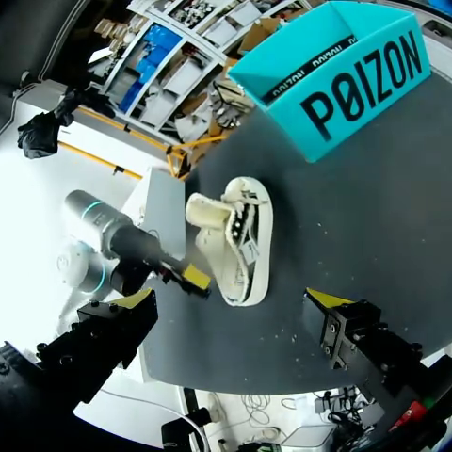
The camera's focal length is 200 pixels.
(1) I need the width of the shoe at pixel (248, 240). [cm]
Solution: 13.4 cm
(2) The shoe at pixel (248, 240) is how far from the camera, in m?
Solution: 0.341 m
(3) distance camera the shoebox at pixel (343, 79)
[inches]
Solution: 8.0 in
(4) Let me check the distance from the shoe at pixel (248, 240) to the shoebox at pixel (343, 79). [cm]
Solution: 31.2 cm
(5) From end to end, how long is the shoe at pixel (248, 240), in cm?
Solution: 21.1 cm
